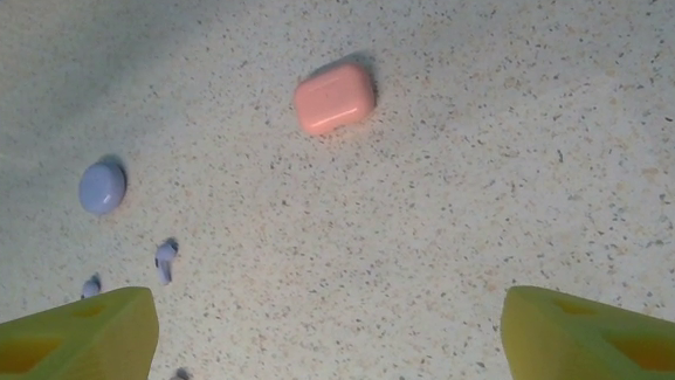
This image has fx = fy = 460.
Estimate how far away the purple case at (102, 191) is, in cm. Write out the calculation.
Actual size ≈ 4.7 cm
Endpoints: (102, 163), (102, 214)
Size in the image = 214 - 163 = 51 px
Depth = focal length · actual size / size in the image = 460 · 4.7 / 51 = 42.4 cm
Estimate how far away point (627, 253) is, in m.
0.25
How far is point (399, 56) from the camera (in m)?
0.33
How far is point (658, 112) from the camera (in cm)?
25.6
